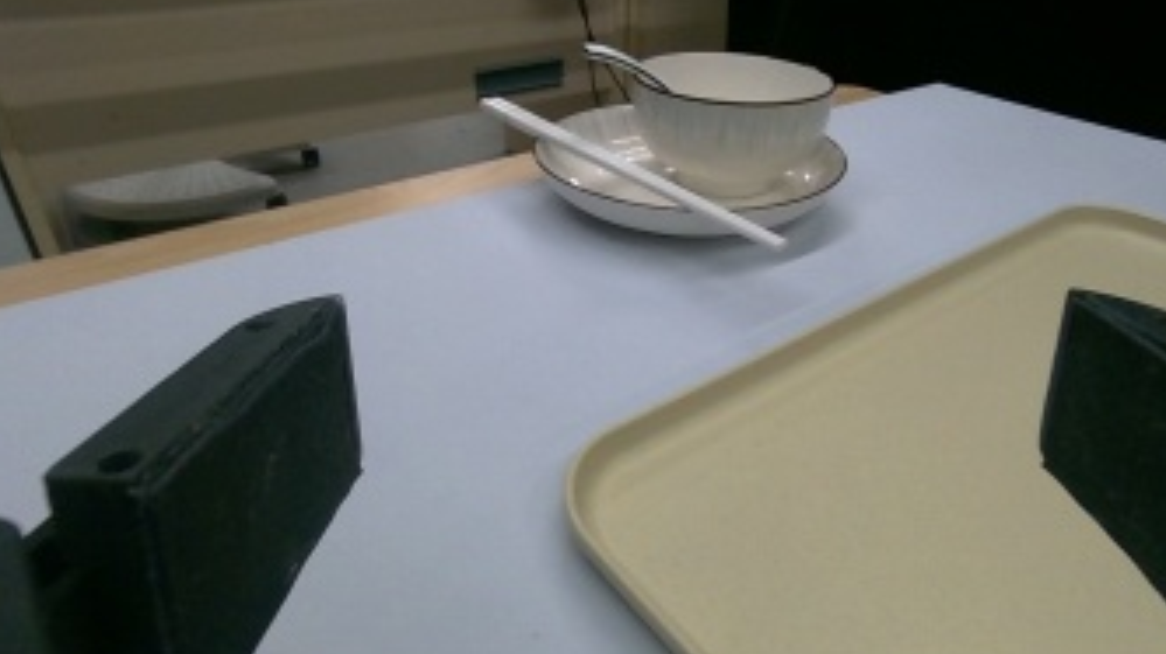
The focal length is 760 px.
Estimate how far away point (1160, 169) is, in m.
0.522
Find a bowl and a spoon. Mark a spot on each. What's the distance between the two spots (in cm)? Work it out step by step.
Bowl: pixel (737, 117), depth ≈ 38.0 cm
Spoon: pixel (600, 54), depth ≈ 41.0 cm
Offset in the image plane ≈ 8.0 cm
Depth offset = 41.0 − 38.0 = 3.0 cm
Straight-line distance = √(offset in the image plane² + depth offset²) = √(8.0² + 3.0²) = 8.5 cm
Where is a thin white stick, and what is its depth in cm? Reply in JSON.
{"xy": [621, 166], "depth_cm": 39.0}
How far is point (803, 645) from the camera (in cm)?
19.1
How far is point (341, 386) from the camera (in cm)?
8.9
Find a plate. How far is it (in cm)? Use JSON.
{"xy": [761, 211], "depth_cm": 37.2}
